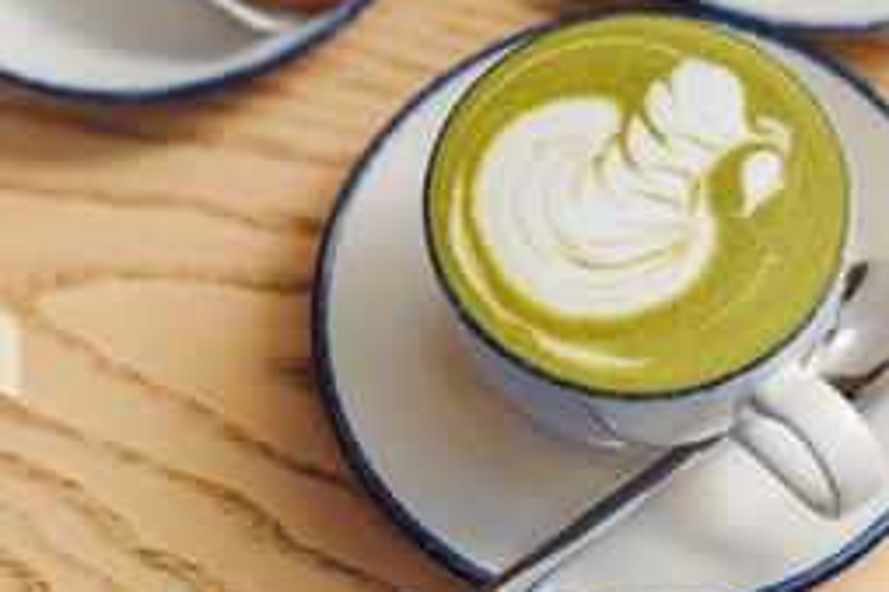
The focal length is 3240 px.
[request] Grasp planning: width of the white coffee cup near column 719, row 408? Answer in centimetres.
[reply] About 9.1 centimetres across.
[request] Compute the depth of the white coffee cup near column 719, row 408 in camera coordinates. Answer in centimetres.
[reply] 70.1 centimetres or so.
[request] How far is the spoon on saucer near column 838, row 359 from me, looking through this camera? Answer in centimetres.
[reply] Approximately 73.6 centimetres.
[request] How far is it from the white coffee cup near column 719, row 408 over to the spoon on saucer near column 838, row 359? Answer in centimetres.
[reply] The distance is about 4.7 centimetres.
